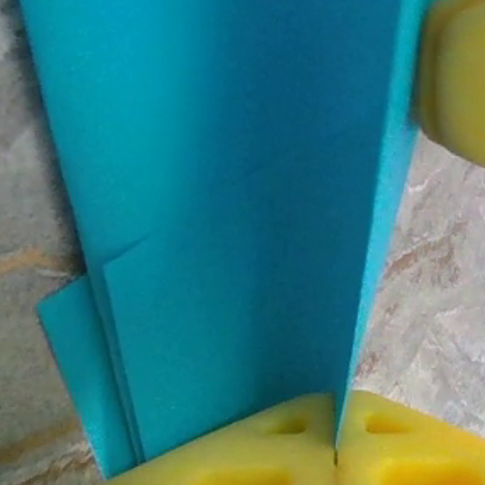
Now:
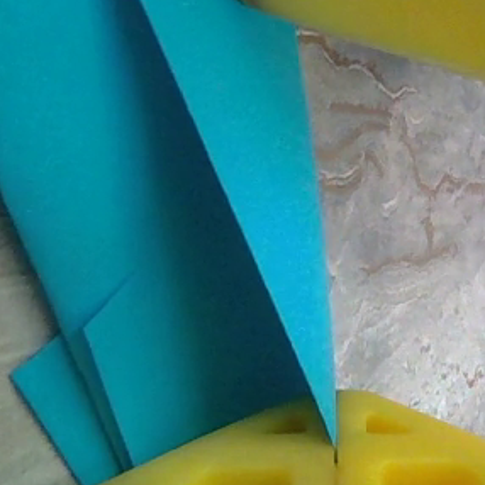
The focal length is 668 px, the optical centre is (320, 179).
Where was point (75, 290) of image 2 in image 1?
moved
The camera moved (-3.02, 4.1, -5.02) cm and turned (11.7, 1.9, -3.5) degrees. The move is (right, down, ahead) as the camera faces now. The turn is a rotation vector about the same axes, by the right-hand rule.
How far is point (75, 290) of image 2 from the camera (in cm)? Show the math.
Same point in image 1: it moved, so can't triangulate
Depth by eye ~ 6.7 cm
